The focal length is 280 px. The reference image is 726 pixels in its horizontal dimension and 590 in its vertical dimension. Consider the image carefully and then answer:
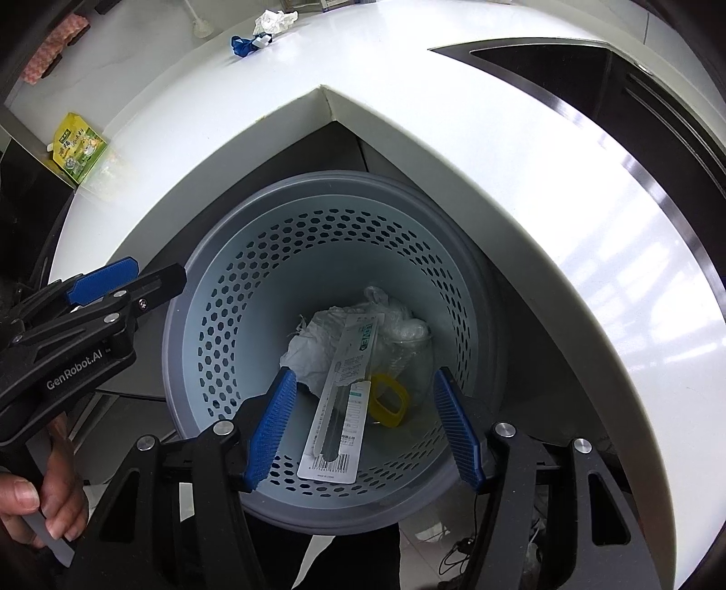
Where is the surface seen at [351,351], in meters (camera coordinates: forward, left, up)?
(0.320, 0.015, -0.047)

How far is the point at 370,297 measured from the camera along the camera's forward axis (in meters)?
0.381

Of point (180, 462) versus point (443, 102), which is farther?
point (443, 102)

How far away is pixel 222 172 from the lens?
0.561ft

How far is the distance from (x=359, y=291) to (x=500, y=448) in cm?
32.1

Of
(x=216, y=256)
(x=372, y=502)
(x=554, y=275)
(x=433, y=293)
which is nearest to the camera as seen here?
(x=554, y=275)

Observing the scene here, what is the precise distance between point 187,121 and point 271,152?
138mm

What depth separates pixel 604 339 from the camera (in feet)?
0.234

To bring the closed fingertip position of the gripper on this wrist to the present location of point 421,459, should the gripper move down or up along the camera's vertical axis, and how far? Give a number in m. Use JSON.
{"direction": "down", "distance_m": 0.067}

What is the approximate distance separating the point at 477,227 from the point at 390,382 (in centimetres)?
27.5

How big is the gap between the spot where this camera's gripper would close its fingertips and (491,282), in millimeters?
90

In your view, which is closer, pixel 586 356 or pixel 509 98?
pixel 586 356

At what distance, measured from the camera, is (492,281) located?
5.81 inches

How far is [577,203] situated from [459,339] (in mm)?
146

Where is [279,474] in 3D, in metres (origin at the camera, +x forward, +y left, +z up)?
(0.201, 0.073, -0.141)

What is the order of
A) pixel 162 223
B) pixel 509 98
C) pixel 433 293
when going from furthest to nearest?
1. pixel 433 293
2. pixel 162 223
3. pixel 509 98

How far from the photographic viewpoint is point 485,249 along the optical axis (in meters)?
0.123

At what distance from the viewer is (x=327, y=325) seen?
364 millimetres

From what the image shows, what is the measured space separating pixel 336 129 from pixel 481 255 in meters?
0.154

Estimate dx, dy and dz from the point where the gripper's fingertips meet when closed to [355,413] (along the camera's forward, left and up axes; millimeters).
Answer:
(115, 10, -58)

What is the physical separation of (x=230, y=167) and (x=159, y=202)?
0.060 metres

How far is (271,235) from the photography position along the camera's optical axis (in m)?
0.247

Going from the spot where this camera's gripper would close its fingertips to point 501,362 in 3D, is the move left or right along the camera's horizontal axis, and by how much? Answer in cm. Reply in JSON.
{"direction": "right", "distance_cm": 7.5}

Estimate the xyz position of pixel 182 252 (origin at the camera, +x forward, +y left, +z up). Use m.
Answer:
(0.214, 0.167, 0.053)

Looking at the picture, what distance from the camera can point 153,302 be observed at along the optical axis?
0.362 ft

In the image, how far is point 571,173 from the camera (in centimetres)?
9.1

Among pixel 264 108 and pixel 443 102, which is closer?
pixel 443 102
